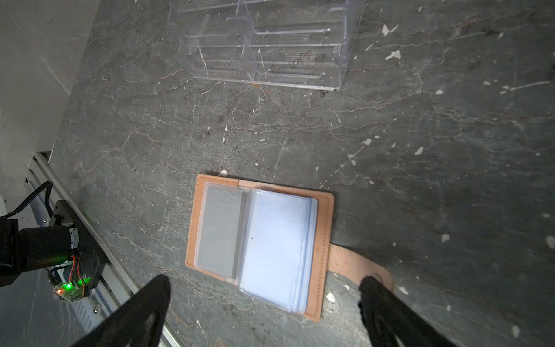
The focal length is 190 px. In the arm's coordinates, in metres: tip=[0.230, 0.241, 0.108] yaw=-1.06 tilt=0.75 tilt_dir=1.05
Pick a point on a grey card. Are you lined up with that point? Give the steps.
Grey card: pixel (220, 230)
Going straight down, the gripper lands at: (307, 248)
Gap right in the picture ~ -0.096 m
Gap up in the picture ~ 0.011 m
Picture right, in the arm's axes = (cos(yaw), sin(yaw)) = (cos(-1.06), sin(-1.06)) = (0.489, -0.872)
Picture up, in the arm's axes = (-sin(yaw), cos(yaw)) = (0.872, 0.489)
Move = gap right * picture right + gap up * picture up = -0.096 * (0.489, -0.872) + 0.011 * (0.872, 0.489) = (-0.037, 0.089) m
Goal = tip + move = (0.230, 0.241) + (-0.037, 0.089) = (0.193, 0.330) m
Length of the move = sqrt((-0.037)**2 + 0.089**2) = 0.096 m
Lined up (within 0.02 m)? 0.096 >= 0.02, so no
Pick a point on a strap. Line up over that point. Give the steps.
Strap: pixel (347, 263)
Going straight down, the gripper lands at: (307, 248)
Gap right in the picture ~ 0.033 m
Gap up in the picture ~ -0.009 m
Picture right, in the arm's axes = (cos(yaw), sin(yaw)) = (cos(-1.06), sin(-1.06)) = (0.489, -0.872)
Picture up, in the arm's axes = (-sin(yaw), cos(yaw)) = (0.872, 0.489)
Move = gap right * picture right + gap up * picture up = 0.033 * (0.489, -0.872) + (-0.009) * (0.872, 0.489) = (0.008, -0.033) m
Goal = tip + move = (0.230, 0.241) + (0.008, -0.033) = (0.238, 0.208) m
Length of the move = sqrt(0.008**2 + (-0.033)**2) = 0.034 m
Lined up already (within 0.02 m)? 0.034 >= 0.02, so no
